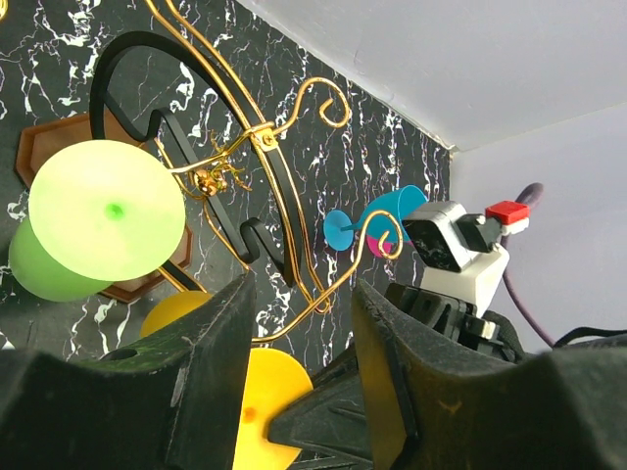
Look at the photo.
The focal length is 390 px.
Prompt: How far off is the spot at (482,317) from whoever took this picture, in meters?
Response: 0.226 meters

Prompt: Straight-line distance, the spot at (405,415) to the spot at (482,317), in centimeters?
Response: 18.2 centimeters

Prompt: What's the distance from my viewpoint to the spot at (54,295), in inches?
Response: 11.8 inches

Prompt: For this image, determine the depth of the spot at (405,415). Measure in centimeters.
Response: 6.7 centimeters

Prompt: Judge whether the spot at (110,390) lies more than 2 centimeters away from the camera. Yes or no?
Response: yes

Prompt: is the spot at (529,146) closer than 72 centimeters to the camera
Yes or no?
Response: no

